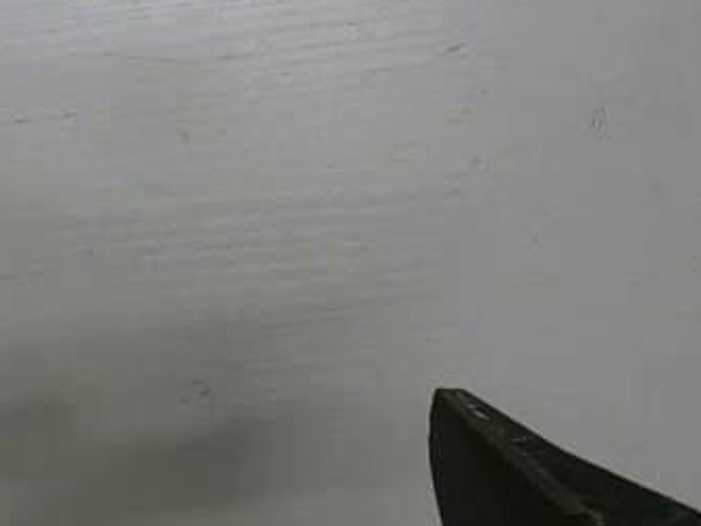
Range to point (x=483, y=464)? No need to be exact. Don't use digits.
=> Twelve centimetres
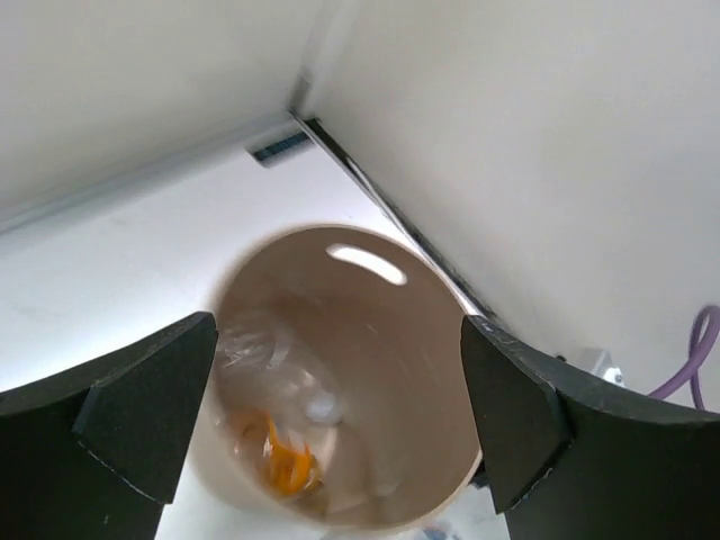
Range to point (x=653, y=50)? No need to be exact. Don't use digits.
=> Forty-three centimetres
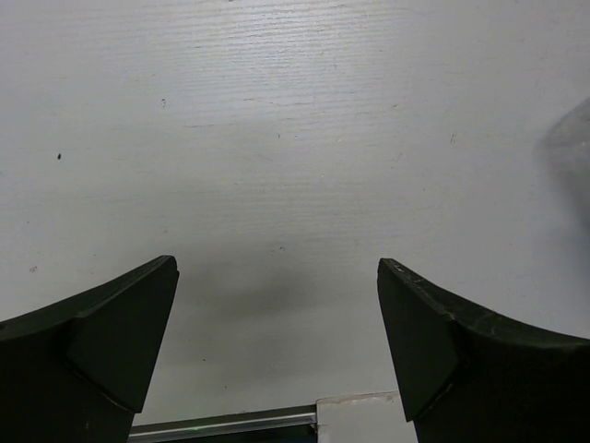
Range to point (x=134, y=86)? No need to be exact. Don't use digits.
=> Twenty-two centimetres
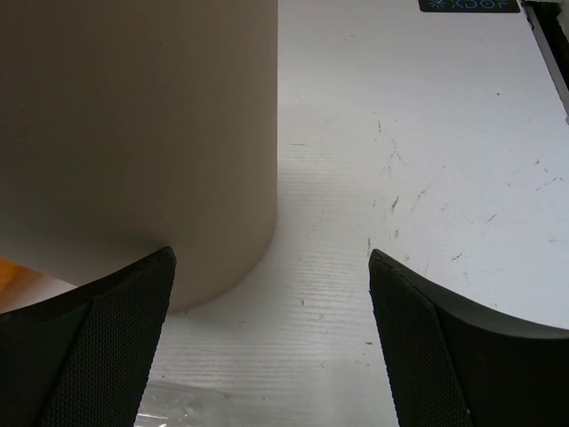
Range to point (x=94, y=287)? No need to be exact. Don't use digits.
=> Ten centimetres
